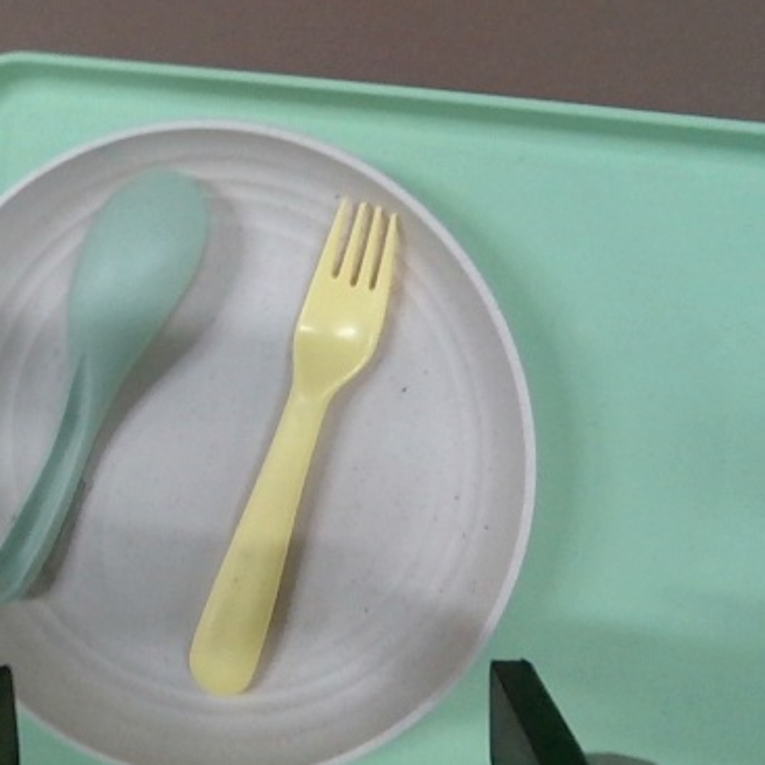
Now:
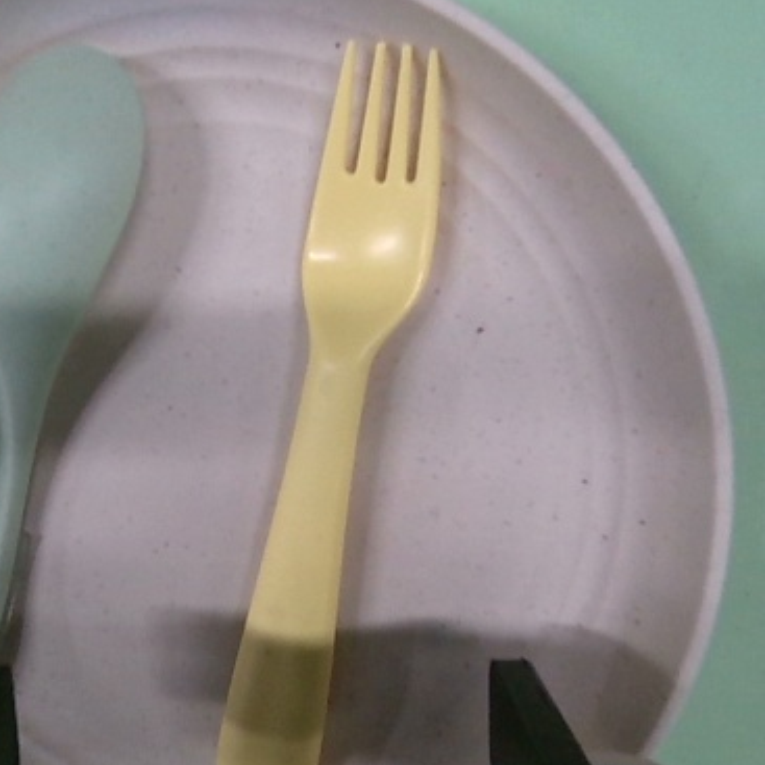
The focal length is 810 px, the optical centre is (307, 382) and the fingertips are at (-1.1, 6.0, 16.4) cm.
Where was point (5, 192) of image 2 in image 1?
[113, 257]
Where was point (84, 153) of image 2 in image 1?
[167, 240]
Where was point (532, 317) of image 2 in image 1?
[438, 386]
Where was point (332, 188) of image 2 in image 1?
[321, 285]
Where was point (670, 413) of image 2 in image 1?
[508, 460]
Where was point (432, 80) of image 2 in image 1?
[392, 228]
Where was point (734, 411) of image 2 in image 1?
[539, 464]
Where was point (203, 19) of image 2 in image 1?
[254, 166]
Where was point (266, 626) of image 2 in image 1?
[236, 564]
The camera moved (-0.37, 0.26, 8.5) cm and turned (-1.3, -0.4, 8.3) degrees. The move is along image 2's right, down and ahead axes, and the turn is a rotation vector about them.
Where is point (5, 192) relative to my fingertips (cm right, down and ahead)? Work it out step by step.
In image 1: (113, 257)
Lens distortion: small
Without the rotation = (113, 257) rotated by (1.3, 0.4, -8.3) degrees = (101, 267)
Disparity in x = 101 - 5 = 96 px
Pixels from centre = 101 - 307 = -206 px
Depth = (focal length · move right - pixels from centre · move ahead) / disparity = (810 · (-0.37) - (-206) · 8.5) / 96 = (-299.7 - (-1751)) / 96 = 1451.3 / 96 = 15.1 cm
Right of the camera = (x - centre x) · depth / focal length = (5 - 307) · 15.1 / 810 = -5.6 cm
Down from the camera = (y - centre y) · depth / focal length = (192 - 382) · 15.1 / 810 = -3.5 cm
From the fingertips = (right, down, depth) - fingertips = (-5.6, -3.5, 15.1) - (-1.1, 6.0, 16.4) = (-4.5, -9.5, -1.3) cm
Would the fingertips close on that exact spot? no
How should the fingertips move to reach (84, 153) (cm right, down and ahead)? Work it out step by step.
In image 1: (167, 240)
Lens distortion: small
Without the rotation = (167, 240) rotated by (1.3, 0.4, -8.3) degrees = (152, 243)
Disparity in y = 243 - 153 = 90 px
Pixels from centre = 243 - 382 = -139 px
Depth = (focal length · move down - pixels from centre · move ahead) / disparity = (810 · 0.26 - (-139) · 8.5) / 90 = (210.6 - (-1181.5)) / 90 = 1392.1 / 90 = 15.5 cm
Right of the camera = (x - centre x) · depth / focal length = (84 - 307) · 15.5 / 810 = -4.3 cm
Down from the camera = (y - centre y) · depth / focal length = (153 - 382) · 15.5 / 810 = -4.4 cm
From the fingertips = (right, down, depth) - fingertips = (-4.3, -4.4, 15.5) - (-1.1, 6.0, 16.4) = (-3.2, -10.4, -0.9) cm
Would the fingertips close on that exact spot? no
